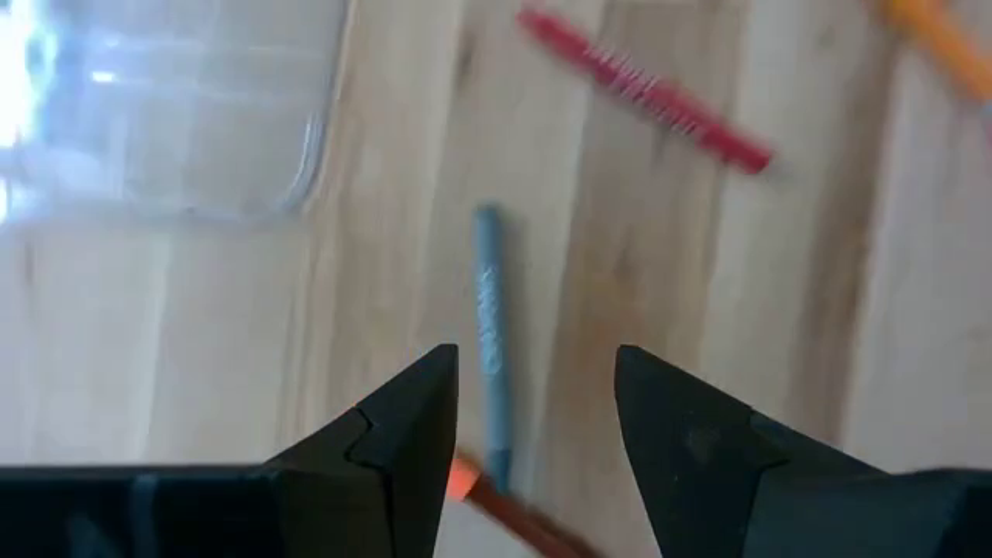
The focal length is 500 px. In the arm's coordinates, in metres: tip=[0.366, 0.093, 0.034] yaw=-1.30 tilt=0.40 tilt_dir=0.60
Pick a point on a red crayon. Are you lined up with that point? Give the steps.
Red crayon: at (644, 87)
Where the gripper would land: (554, 349)
Offset right in the picture ~ 0.027 m
Offset up in the picture ~ 0.080 m
Picture right, in the arm's axes = (cos(yaw), sin(yaw)) = (cos(-1.30), sin(-1.30)) = (0.267, -0.964)
Picture up, in the arm's axes = (-sin(yaw), cos(yaw)) = (0.964, 0.267)
Move = offset right * picture right + offset up * picture up = 0.027 * (0.267, -0.964) + 0.080 * (0.964, 0.267) = (0.084, -0.005) m
Target = tip + move = (0.366, 0.093) + (0.084, -0.005) = (0.450, 0.088) m
Length of the move = sqrt(0.084**2 + (-0.005)**2) = 0.084 m
Lined up (within 0.02 m)? 0.084 >= 0.02, so no
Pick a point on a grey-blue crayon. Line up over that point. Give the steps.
Grey-blue crayon: at (492, 344)
Where the gripper would land: (554, 349)
Offset right in the picture ~ -0.019 m
Offset up in the picture ~ 0.001 m
Picture right, in the arm's axes = (cos(yaw), sin(yaw)) = (cos(-1.30), sin(-1.30)) = (0.267, -0.964)
Picture up, in the arm's axes = (-sin(yaw), cos(yaw)) = (0.964, 0.267)
Move = offset right * picture right + offset up * picture up = -0.019 * (0.267, -0.964) + 0.001 * (0.964, 0.267) = (-0.004, 0.019) m
Target = tip + move = (0.366, 0.093) + (-0.004, 0.019) = (0.362, 0.112) m
Length of the move = sqrt((-0.004)**2 + 0.019**2) = 0.019 m
Already lined up (within 0.02 m)? 0.019 < 0.02, so yes
